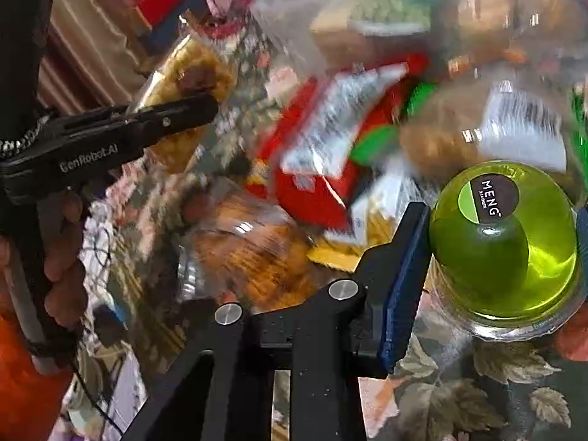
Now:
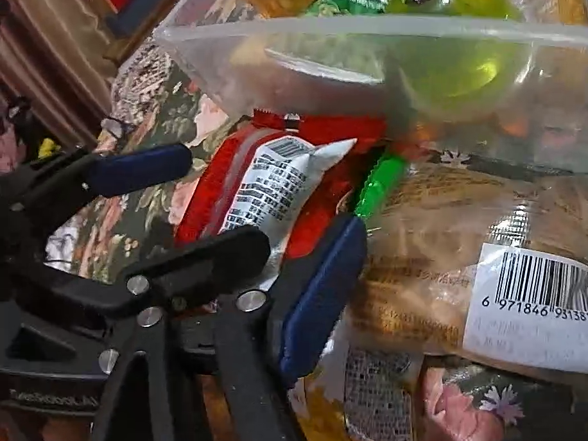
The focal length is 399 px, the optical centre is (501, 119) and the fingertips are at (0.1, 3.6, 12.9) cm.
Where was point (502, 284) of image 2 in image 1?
[502, 114]
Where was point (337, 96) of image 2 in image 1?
[392, 47]
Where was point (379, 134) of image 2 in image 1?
[422, 70]
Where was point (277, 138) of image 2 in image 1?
[347, 78]
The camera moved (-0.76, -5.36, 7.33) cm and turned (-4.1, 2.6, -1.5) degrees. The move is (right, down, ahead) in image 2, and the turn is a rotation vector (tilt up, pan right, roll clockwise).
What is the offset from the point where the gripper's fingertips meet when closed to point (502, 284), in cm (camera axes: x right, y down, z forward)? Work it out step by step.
Same point in image 1: (502, 114)
Lens distortion: small
Corrected for the turn = (502, 114) rotated by (4.1, -2.6, 1.5) degrees = (484, 85)
Shift in y = 85 - 284 = -199 px
Pixels from centre = 85 - 119 = -34 px
Depth = (focal length · move down - pixels from centre · move ahead) / shift = (399 · (-5.36) - (-34) · 7.33) / (-199) = (-2138.64 - (-249.22)) / (-199) = -1889.42 / (-199) = 9.5 cm
Right of the camera ≈ 0.0 cm
Down from the camera ≈ 4.2 cm
From the fingertips = (right, down, depth) - fingertips = (0.0, 4.2, 9.5) - (0.1, 3.6, 12.9) = (-0.1, 0.6, -3.4) cm
Would closing now pinch that exact spot? maybe
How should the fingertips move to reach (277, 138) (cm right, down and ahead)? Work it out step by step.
Same point in image 1: (347, 78)
Lens distortion: too large to triangulate
Depth by eye ≈ 14.3 cm
Right of the camera ≈ -9.1 cm
Down from the camera ≈ 0.8 cm
From the fingertips = (right, down, depth) - fingertips = (-9.1, 0.8, 14.3) - (0.1, 3.6, 12.9) = (-9.2, -2.8, 1.4) cm
Would closing now pinch that exact spot? no
